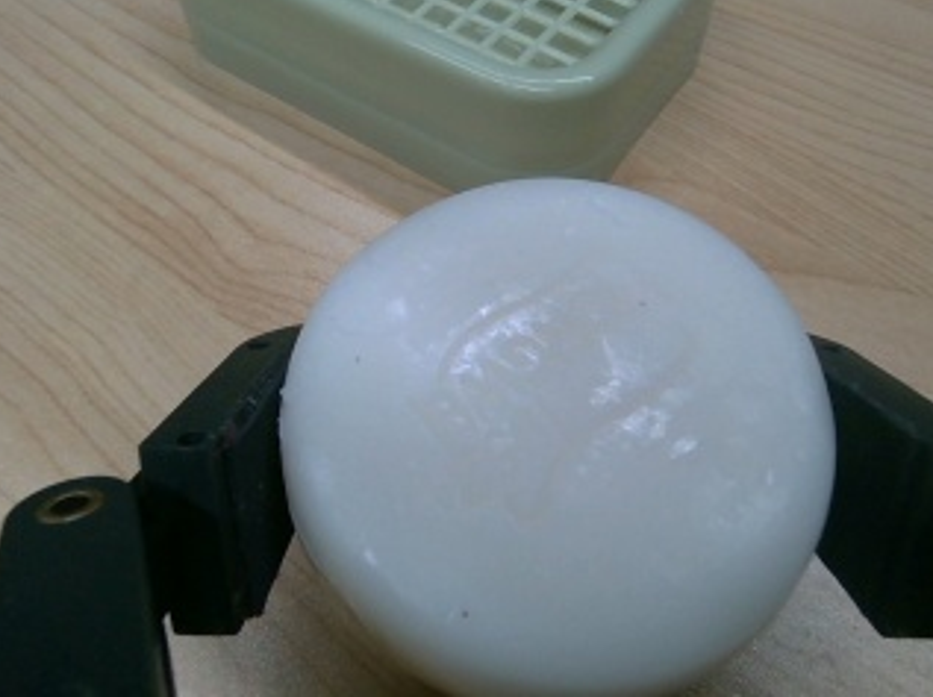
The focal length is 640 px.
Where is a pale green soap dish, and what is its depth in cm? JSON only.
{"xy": [501, 86], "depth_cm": 11.8}
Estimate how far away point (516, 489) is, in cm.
6.7
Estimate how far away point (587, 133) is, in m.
0.127
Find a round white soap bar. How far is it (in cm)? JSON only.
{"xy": [557, 424], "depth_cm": 6.9}
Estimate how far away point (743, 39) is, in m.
0.172
